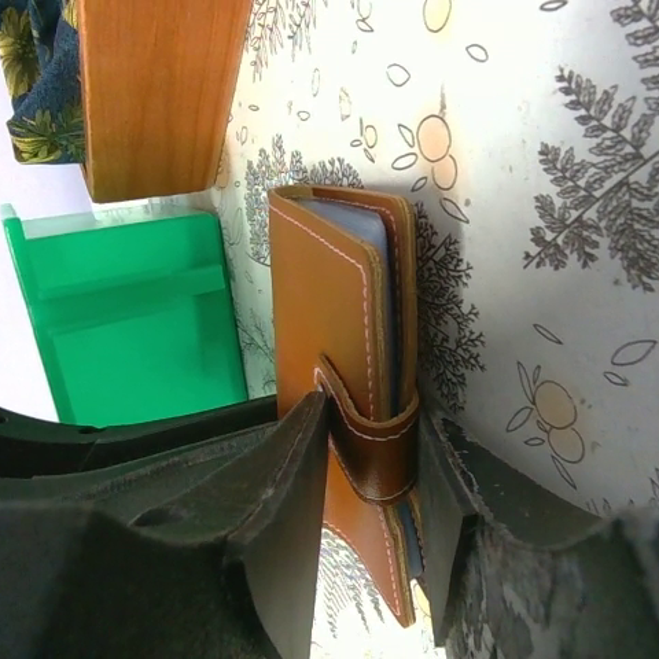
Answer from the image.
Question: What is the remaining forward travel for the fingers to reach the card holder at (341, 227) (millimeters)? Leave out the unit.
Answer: 22

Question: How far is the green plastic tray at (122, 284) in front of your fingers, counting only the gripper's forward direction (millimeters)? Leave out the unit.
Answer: 79

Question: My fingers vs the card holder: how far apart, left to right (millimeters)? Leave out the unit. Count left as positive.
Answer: +7

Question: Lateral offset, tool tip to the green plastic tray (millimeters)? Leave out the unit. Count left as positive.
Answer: +97

